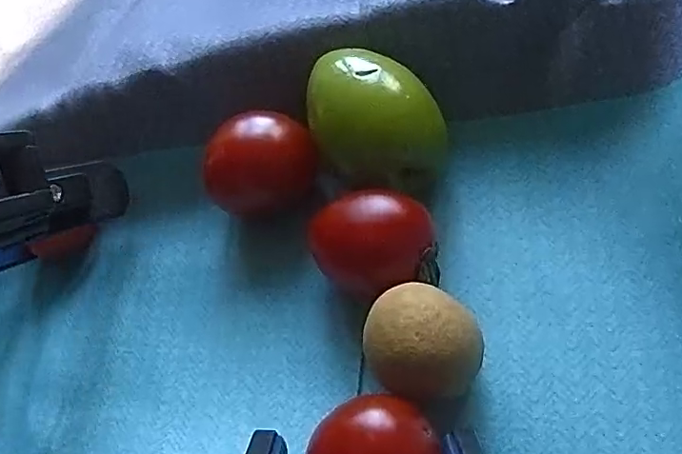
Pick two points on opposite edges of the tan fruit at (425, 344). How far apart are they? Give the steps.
Real size ≈ 2.6 cm
Edge pixels: (365, 319), (480, 368)
Size in the image = √((480 - 365)² + (368 - 319)²) = 125 px
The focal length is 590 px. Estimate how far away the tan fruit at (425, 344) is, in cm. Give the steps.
Depth = focal length × real size / size in the image = 590 × 2.6 / 125 = 12.3 cm
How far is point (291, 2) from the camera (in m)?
0.175
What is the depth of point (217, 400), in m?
0.148
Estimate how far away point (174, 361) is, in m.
0.157
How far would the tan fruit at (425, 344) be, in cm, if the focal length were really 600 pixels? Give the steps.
Depth = focal length × real size / size in the image = 600 × 2.6 / 125 = 12.5 cm
